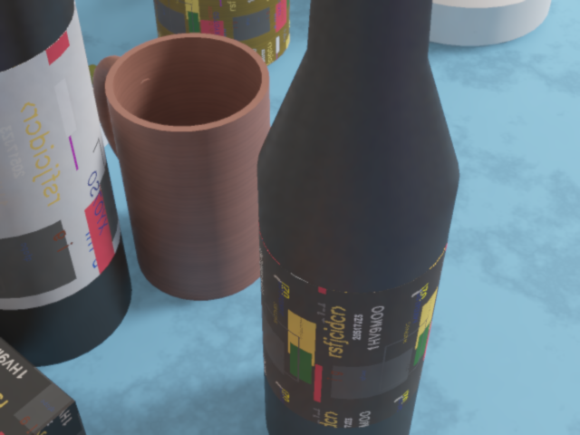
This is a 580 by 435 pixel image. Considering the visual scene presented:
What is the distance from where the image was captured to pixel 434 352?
1.221 ft

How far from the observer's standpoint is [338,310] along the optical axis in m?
0.254

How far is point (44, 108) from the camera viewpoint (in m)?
0.283

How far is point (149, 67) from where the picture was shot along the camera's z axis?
367 mm

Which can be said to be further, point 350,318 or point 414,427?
point 414,427

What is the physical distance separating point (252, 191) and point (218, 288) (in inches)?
2.15

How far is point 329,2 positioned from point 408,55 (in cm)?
2.4

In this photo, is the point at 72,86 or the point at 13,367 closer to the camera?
the point at 72,86

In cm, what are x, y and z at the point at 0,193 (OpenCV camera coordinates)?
(-10.0, -0.8, 29.4)

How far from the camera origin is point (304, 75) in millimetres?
223

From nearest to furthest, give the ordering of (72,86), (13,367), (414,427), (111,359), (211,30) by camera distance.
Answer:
1. (72,86)
2. (13,367)
3. (414,427)
4. (111,359)
5. (211,30)

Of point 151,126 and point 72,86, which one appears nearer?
point 72,86

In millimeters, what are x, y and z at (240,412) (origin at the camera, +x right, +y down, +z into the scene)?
(-20, 81, 351)

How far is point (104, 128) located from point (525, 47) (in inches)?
10.87

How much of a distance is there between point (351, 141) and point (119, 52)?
34.6 centimetres

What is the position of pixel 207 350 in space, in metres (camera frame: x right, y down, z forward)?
(-0.036, 0.058, 0.373)

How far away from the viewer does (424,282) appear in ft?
0.842

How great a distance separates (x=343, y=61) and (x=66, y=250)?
6.40 inches

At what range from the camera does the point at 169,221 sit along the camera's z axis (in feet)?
1.171

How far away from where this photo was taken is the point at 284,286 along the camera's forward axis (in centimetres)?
26.0

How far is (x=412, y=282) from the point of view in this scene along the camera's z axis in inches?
9.89

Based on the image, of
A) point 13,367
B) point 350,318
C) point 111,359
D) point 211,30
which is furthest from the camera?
point 211,30

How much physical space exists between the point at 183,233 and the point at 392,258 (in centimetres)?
14.2
